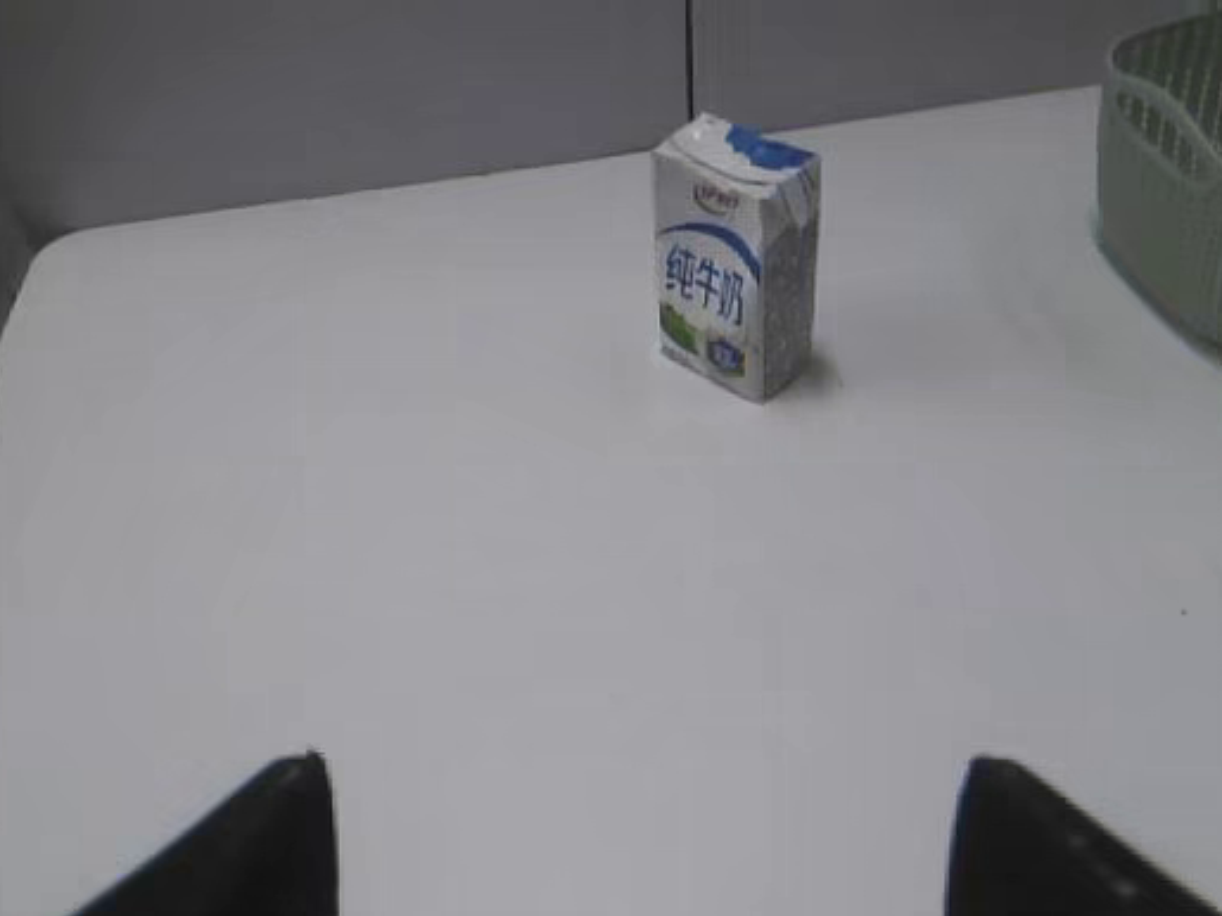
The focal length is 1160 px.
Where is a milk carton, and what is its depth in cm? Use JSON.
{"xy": [734, 259], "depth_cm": 48.0}
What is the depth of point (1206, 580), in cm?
43.0
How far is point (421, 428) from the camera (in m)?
0.525
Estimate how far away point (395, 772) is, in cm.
40.0
